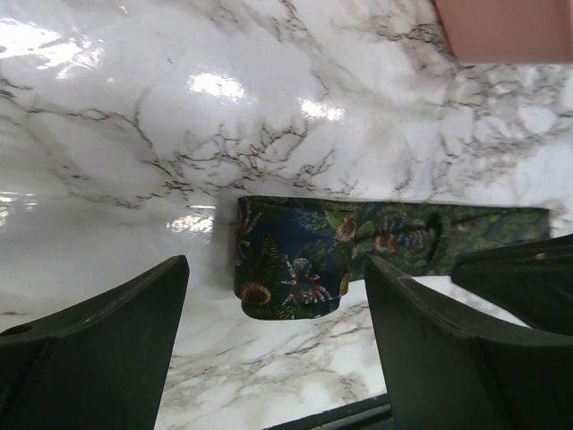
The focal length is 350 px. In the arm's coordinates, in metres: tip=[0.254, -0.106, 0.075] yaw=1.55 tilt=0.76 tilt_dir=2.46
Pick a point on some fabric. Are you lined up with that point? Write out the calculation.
Fabric: at (301, 246)
Spot straight below the gripper: (233, 232)
Offset right in the image ~ 0.028 m
Offset up in the image ~ -0.005 m
Image right, in the arm's axes = (cos(yaw), sin(yaw)) = (cos(1.55), sin(1.55)) = (0.021, 1.000)
Image up, in the arm's axes = (-sin(yaw), cos(yaw)) = (-1.000, 0.021)
Move = offset right * image right + offset up * image up = 0.028 * (0.021, 1.000) + (-0.005) * (-1.000, 0.021) = (0.006, 0.028) m
Goal = tip + move = (0.254, -0.106) + (0.006, 0.028) = (0.260, -0.078) m
Length of the move = sqrt(0.006**2 + 0.028**2) = 0.029 m
Lined up (within 0.02 m)? 0.029 >= 0.02, so no
